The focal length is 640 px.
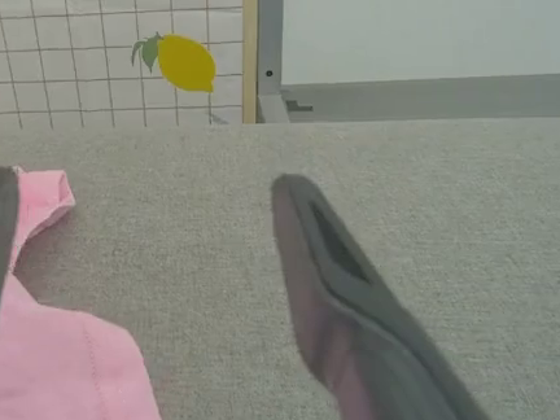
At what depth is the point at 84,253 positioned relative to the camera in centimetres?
29.1

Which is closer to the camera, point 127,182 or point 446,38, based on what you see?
point 127,182

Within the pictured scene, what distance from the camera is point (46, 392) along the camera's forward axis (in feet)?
0.71

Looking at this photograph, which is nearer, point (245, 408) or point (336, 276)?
point (336, 276)

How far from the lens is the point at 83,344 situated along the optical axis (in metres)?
0.23

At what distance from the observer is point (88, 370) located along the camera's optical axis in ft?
0.75

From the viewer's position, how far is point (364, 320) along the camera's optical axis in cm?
8.7

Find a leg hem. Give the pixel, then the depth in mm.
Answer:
(121, 419), 215 mm

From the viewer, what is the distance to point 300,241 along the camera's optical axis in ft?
0.32

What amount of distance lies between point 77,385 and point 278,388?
0.231 ft

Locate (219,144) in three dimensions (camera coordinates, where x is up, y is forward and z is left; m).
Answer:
(0.039, 0.387, 0.035)

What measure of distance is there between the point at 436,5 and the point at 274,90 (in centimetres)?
28.0

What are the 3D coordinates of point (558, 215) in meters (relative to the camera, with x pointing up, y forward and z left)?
(-0.001, 0.342, -0.128)

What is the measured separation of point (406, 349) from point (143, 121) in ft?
2.88

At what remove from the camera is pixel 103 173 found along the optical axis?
0.35m

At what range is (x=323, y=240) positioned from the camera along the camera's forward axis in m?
0.10

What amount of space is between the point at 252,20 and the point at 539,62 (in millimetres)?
520

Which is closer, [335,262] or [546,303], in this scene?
[335,262]
